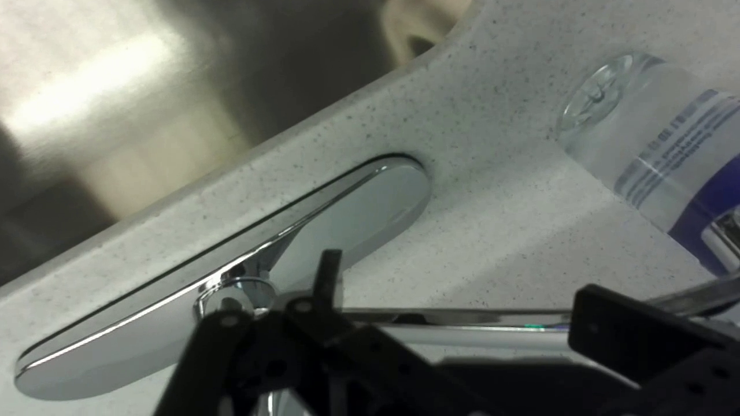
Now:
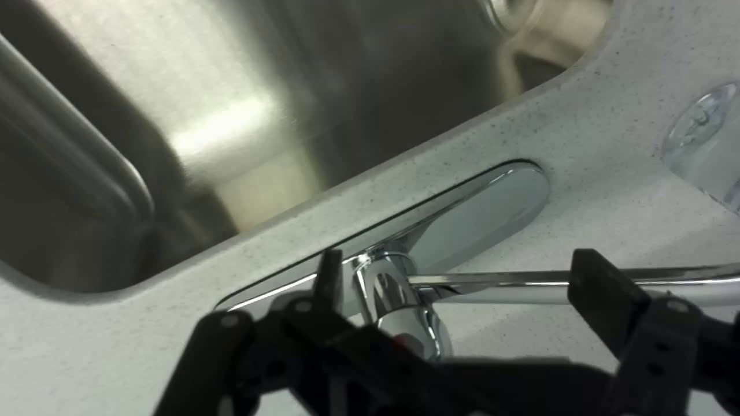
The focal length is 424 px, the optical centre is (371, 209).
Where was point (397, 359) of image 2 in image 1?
on the gripper
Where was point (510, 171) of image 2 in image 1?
[381, 168]
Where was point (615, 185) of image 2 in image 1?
[509, 172]
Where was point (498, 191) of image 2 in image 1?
[367, 193]
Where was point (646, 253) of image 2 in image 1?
[548, 236]
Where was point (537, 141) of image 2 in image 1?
[410, 131]
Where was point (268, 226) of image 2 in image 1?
[63, 261]
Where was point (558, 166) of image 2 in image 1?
[440, 157]
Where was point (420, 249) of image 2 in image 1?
[281, 266]
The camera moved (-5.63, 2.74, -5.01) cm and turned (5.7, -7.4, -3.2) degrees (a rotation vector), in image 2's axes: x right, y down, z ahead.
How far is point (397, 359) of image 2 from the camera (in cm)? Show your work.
Match in image 1: it moves with the camera, so can't triangulate
Depth by eye: about 8.8 cm
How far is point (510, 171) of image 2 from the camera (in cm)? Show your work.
Match in image 1: (381, 168)
Lens distortion: small
With the camera's turn undone = (381, 168) rotated by (-5.7, 7.4, 3.2) degrees = (437, 212)
Parallax in x = 437 - 510 = -73 px
Pixels from centre = 437 - 371 = 66 px
Depth = (focal length * move right - pixels from centre * move ahead) / parallax = (424 * (-5.63) - 66 * (-5.01)) / (-73) = (-2387.12 - (-330.66)) / (-73) = -2056.46 / (-73) = 28.2 cm
